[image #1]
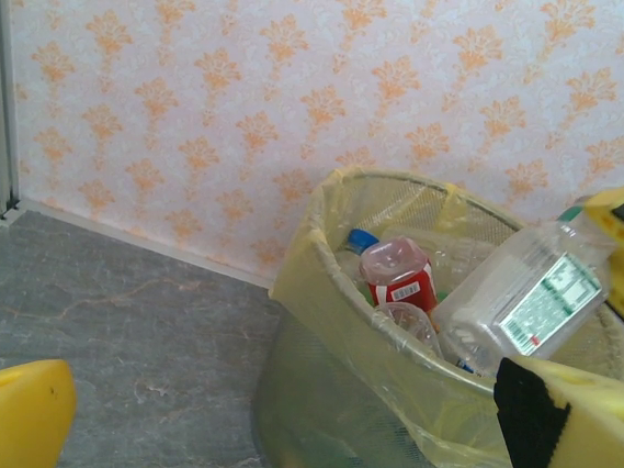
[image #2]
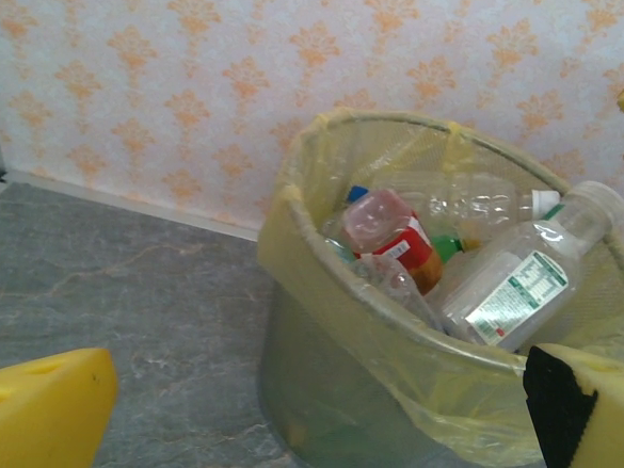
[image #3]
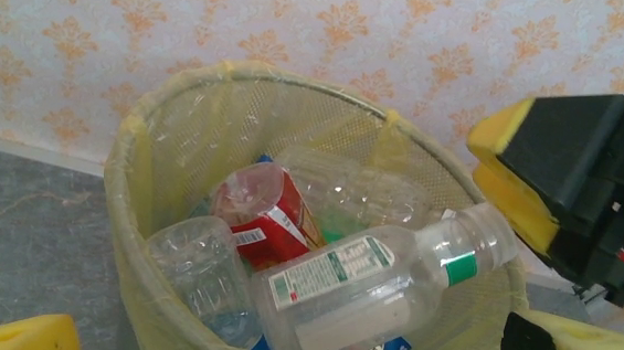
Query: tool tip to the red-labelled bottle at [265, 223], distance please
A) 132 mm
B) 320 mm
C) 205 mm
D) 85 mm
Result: C
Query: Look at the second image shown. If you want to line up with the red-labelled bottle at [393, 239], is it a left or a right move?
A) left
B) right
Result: B
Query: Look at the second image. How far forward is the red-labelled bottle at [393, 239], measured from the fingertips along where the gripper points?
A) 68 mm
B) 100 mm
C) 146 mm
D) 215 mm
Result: D
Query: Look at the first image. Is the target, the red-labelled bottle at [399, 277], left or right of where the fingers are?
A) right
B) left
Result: A
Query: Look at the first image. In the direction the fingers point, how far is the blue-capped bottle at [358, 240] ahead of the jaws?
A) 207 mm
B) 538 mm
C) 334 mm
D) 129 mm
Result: C
